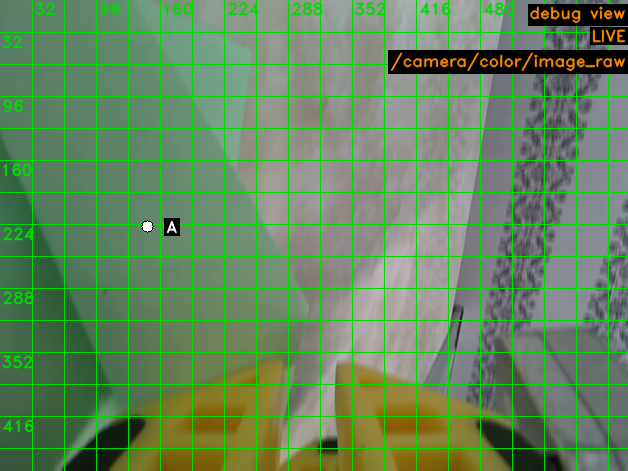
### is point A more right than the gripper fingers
no

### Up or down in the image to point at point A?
up

